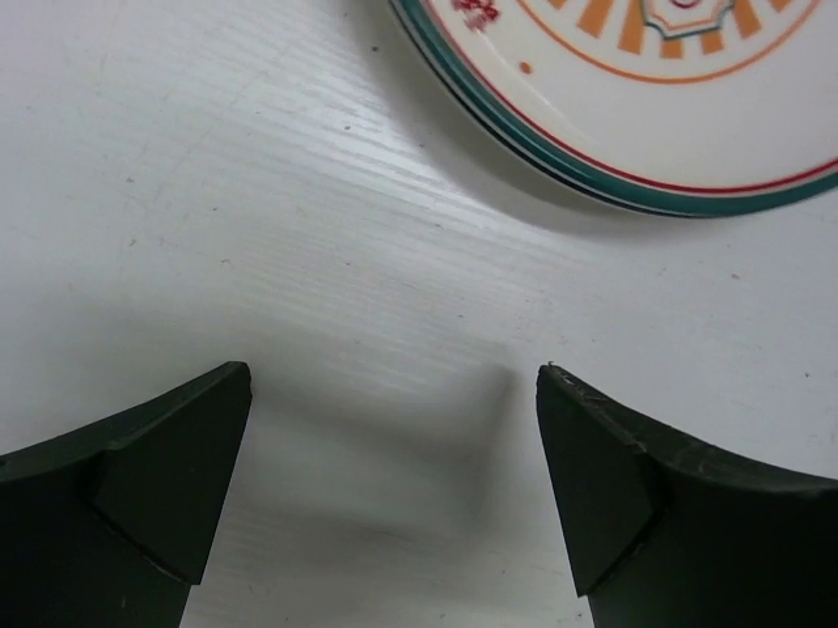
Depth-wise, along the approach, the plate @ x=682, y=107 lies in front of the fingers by 0.066 m.
